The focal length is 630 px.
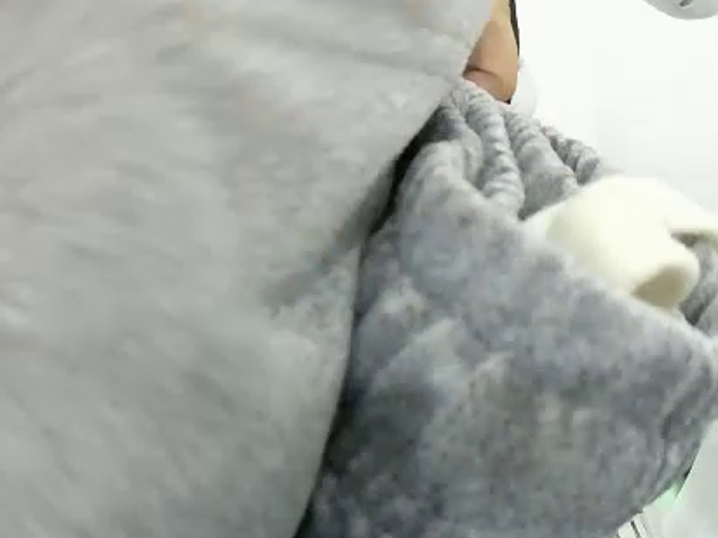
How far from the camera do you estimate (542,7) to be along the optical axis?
1419 mm

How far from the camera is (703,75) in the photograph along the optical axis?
143.7 cm

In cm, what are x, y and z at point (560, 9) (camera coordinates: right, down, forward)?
(50.4, -63.8, 141.2)

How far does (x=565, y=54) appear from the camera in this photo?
1448 millimetres

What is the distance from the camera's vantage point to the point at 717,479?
611mm

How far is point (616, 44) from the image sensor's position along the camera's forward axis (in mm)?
1422

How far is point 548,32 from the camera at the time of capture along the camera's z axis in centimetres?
143.7

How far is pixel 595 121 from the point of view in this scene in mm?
1485

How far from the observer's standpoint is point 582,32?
4.673ft

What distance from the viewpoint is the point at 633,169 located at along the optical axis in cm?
152.1
